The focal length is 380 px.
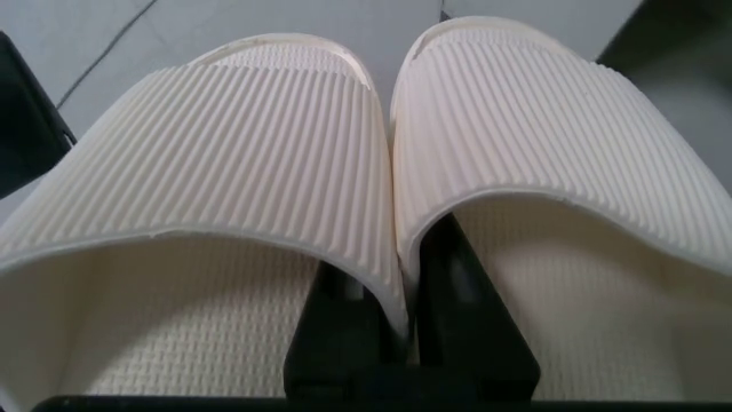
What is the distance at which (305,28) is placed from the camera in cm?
85.9

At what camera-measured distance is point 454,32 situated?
16.5 cm

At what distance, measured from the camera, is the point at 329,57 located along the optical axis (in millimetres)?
167

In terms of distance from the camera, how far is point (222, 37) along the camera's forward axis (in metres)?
0.877
